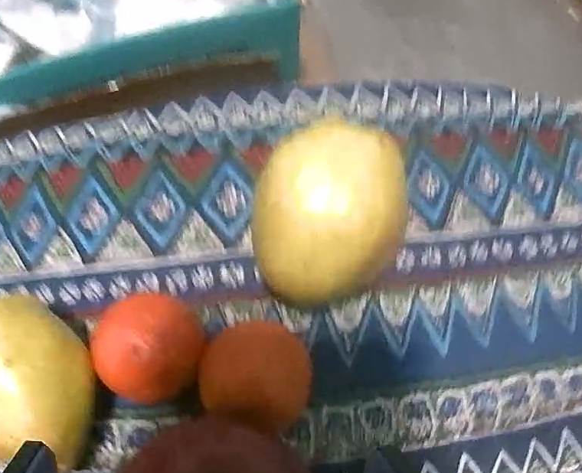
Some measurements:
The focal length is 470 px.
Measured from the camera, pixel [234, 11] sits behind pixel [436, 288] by 0.14 meters.
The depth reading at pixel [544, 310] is 0.22 meters.
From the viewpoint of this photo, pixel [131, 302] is 0.18 meters away.
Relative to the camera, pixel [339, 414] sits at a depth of 0.20 meters.
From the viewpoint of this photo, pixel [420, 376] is 0.21 meters away.
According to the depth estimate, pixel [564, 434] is 0.18 meters from the camera.
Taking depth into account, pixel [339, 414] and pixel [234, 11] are 0.33 meters apart.
